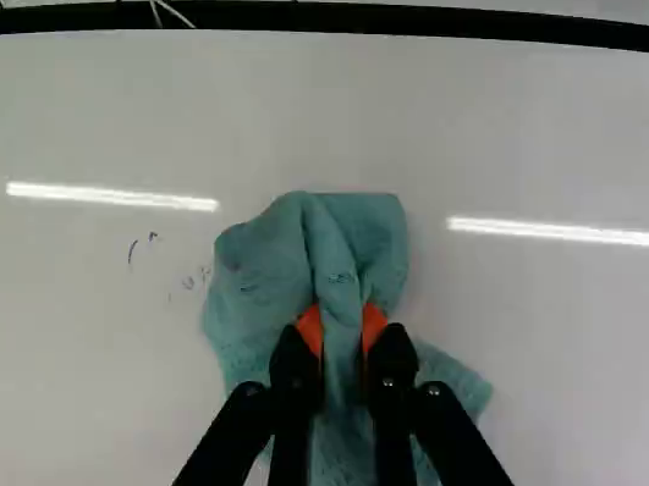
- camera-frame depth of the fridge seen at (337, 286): not in frame
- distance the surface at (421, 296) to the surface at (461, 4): 269 millimeters
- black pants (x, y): not in this picture
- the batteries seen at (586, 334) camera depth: not in frame
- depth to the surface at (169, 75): 272 millimeters
